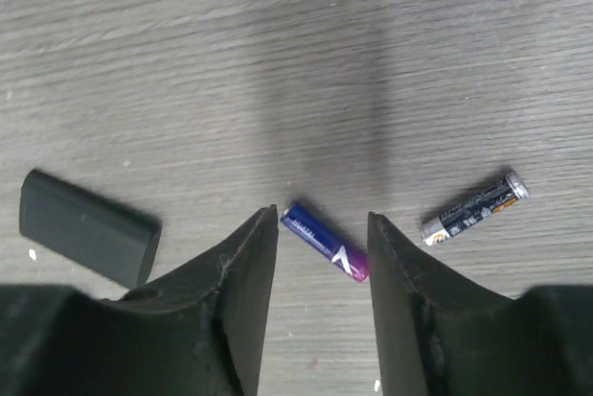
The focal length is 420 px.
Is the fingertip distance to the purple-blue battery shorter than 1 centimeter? no
